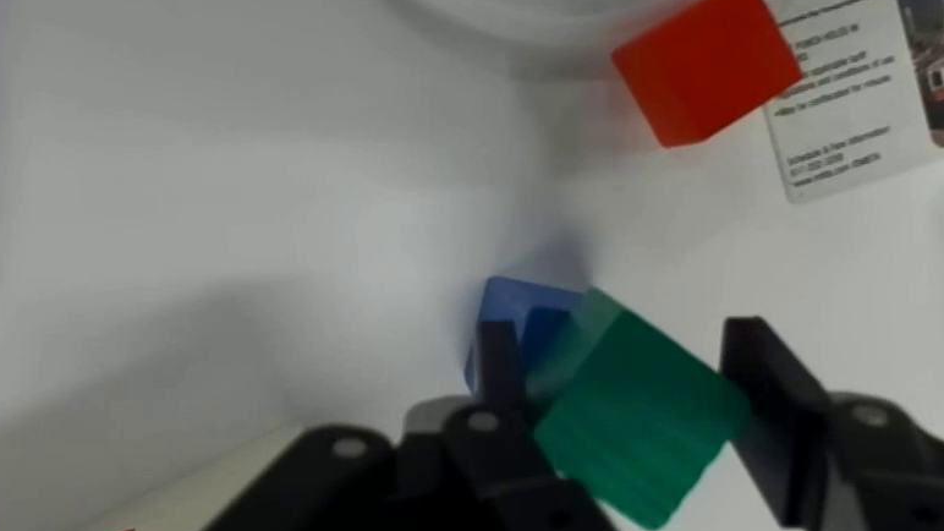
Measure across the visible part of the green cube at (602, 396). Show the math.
Actual size ~ 3.4 cm
Edges: (544, 356), (707, 469)
Size in the image = sqrt((707 - 544)**2 + (469 - 356)**2) = 198 px
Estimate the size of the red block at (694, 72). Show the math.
Actual size ~ 3.8 cm
Edges: (638, 106), (777, 24)
Size in the image = sqrt((777 - 638)**2 + (106 - 24)**2) = 161 px
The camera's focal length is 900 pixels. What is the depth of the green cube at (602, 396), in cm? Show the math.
Distance from the camera = focal length * actual size / size in the image = 900 * 3.4 / 198 = 15.5 cm
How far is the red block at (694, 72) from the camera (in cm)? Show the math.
Distance from the camera = focal length * actual size / size in the image = 900 * 3.8 / 161 = 21.2 cm
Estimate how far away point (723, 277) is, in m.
0.244
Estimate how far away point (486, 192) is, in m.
0.233
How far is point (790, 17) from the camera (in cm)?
23.8
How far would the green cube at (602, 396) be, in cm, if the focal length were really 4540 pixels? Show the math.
Distance from the camera = focal length * actual size / size in the image = 4540 * 3.4 / 198 = 78.0 cm
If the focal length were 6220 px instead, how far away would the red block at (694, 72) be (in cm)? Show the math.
Distance from the camera = focal length * actual size / size in the image = 6220 * 3.8 / 161 = 146.8 cm
